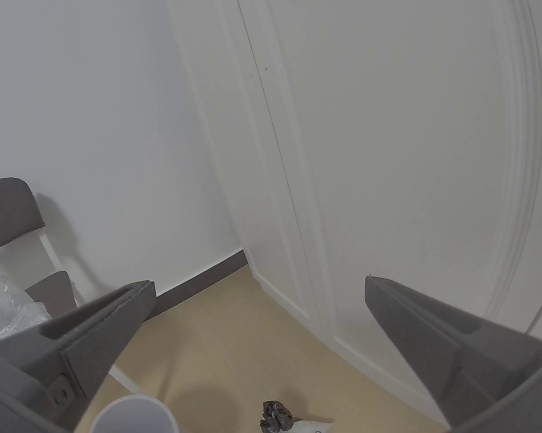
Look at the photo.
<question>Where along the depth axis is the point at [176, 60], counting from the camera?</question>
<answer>around 70.9 cm</answer>
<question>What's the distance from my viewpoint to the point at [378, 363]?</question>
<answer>around 46.8 cm</answer>
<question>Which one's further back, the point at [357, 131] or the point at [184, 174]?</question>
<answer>the point at [184, 174]</answer>
